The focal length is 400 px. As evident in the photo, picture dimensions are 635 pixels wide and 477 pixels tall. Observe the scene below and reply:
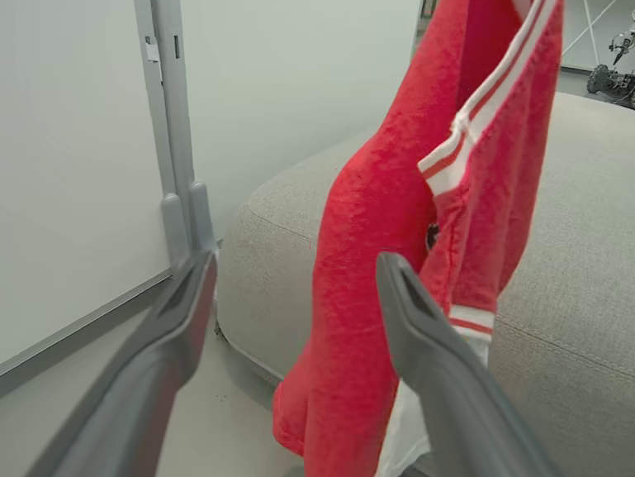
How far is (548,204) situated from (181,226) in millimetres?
614

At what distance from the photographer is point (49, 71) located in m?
0.516

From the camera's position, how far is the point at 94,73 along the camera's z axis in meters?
0.567

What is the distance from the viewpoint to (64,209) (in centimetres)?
58.8

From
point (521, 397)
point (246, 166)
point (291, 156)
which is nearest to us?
point (521, 397)

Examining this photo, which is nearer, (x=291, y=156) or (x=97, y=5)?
(x=97, y=5)

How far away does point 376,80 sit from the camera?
4.020 feet

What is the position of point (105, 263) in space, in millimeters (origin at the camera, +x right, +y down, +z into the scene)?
(-377, 43, 678)

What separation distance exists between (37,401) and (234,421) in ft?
1.098

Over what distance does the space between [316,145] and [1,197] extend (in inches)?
29.60

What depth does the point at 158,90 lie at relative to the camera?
0.665 m

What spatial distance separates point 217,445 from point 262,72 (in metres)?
0.710

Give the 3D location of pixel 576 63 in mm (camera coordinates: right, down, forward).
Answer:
(1851, -1251, 3039)

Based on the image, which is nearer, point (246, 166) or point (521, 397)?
point (521, 397)

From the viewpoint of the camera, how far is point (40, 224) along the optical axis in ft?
1.849

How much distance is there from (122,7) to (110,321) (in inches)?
21.93

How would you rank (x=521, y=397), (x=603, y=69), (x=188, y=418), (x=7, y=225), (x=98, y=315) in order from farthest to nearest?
(x=603, y=69) → (x=98, y=315) → (x=188, y=418) → (x=7, y=225) → (x=521, y=397)

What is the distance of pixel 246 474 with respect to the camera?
545 mm

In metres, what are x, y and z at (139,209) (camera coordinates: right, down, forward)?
(-0.322, -0.053, 0.703)

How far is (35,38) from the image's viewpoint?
0.491 meters

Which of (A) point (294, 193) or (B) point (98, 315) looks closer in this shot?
(A) point (294, 193)

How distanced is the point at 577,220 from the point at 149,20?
65.5 cm

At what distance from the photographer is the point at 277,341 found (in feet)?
1.736
